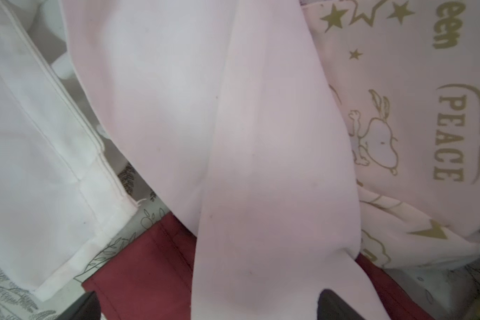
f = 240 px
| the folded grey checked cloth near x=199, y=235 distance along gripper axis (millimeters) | Not in the image. |
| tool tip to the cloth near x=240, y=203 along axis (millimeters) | 44 |
